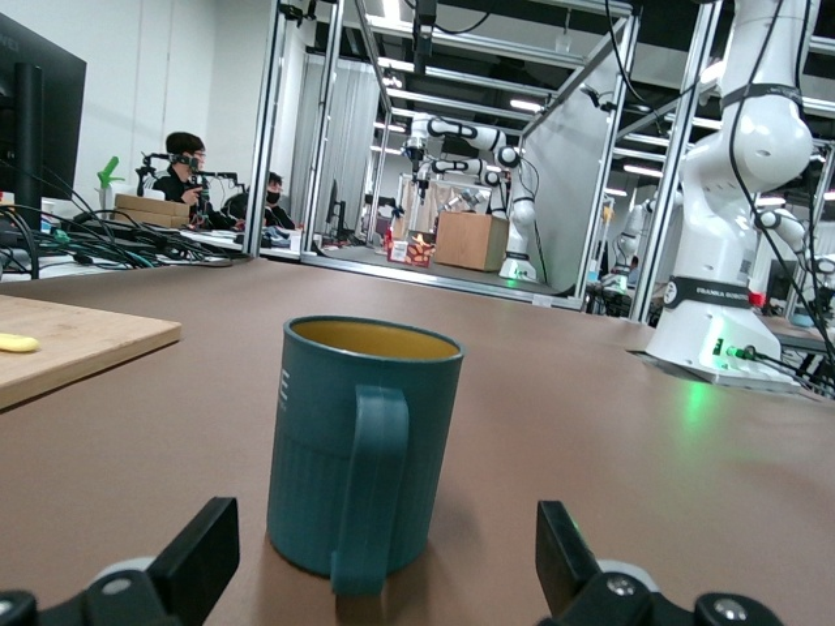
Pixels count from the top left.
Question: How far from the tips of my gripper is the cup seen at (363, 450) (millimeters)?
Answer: 21

